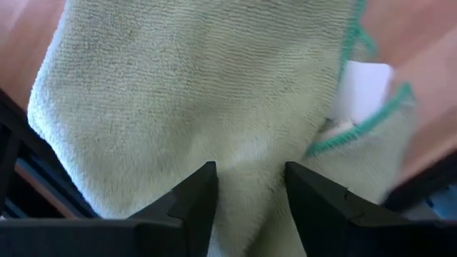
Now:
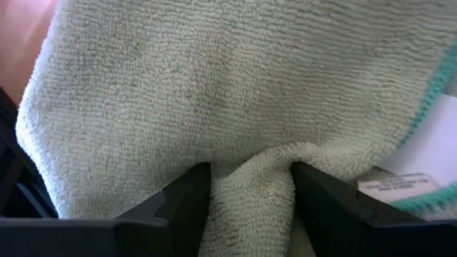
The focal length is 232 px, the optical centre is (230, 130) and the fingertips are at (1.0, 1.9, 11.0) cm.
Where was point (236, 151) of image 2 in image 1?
[216, 112]
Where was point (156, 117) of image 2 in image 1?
[149, 87]
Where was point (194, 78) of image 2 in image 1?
[177, 55]
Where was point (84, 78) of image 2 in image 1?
[88, 60]
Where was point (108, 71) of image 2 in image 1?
[108, 53]
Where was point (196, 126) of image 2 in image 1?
[181, 90]
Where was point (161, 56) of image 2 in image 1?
[150, 40]
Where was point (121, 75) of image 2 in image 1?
[118, 56]
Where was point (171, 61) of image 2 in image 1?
[158, 43]
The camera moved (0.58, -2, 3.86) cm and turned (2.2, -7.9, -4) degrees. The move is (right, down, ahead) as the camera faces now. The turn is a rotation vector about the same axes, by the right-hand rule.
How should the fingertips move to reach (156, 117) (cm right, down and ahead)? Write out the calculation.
Match in image 1: (149, 87)
Lens distortion: small
Without the rotation = (149, 87) rotated by (-2.2, 7.9, 4) degrees = (187, 93)
Disparity in x = 187 - 156 = 31 px
Pixels from centre = 187 - 230 = -43 px
Depth = (focal length * move right - pixels from centre * move ahead) / disparity = (232 * 0.58 - (-43) * 3.86) / 31 = (134.56 - (-165.98)) / 31 = 300.54 / 31 = 9.7 cm
Right of the camera = (x - centre x) * depth / focal length = (156 - 230) * 9.7 / 232 = -3.1 cm
Down from the camera = (y - centre y) * depth / focal length = (117 - 130) * 9.7 / 232 = -0.5 cm
Offset = (right, down, depth) - fingertips = (-3.1, -0.5, 9.7) - (1.0, 1.9, 11.0) = (-4.1, -2.4, -1.3) cm
If I closed now, would that point be between the fingertips? no
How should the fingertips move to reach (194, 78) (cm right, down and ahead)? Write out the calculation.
Match in image 1: (177, 55)
Lens distortion: small
Without the rotation = (177, 55) rotated by (-2.2, 7.9, 4) degrees = (215, 64)
Disparity in x = 215 - 194 = 21 px
Pixels from centre = 215 - 230 = -15 px
Depth = (focal length * move right - pixels from centre * move ahead) / disparity = (232 * 0.58 - (-15) * 3.86) / 21 = (134.56 - (-57.9)) / 21 = 192.46 / 21 = 9.2 cm
Right of the camera = (x - centre x) * depth / focal length = (194 - 230) * 9.2 / 232 = -1.4 cm
Down from the camera = (y - centre y) * depth / focal length = (78 - 130) * 9.2 / 232 = -2.1 cm
Offset = (right, down, depth) - fingertips = (-1.4, -2.1, 9.2) - (1.0, 1.9, 11.0) = (-2.4, -4.0, -1.8) cm
If I closed now, would that point be between the fingertips? no
